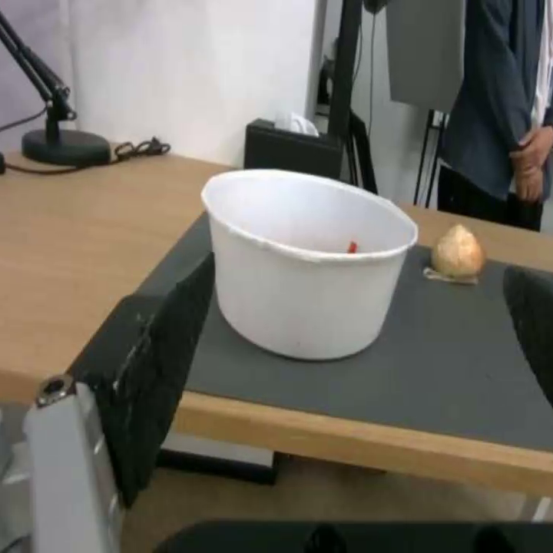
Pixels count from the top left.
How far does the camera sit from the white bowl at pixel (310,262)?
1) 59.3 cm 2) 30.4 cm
2
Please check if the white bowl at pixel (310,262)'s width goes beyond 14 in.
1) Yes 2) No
2
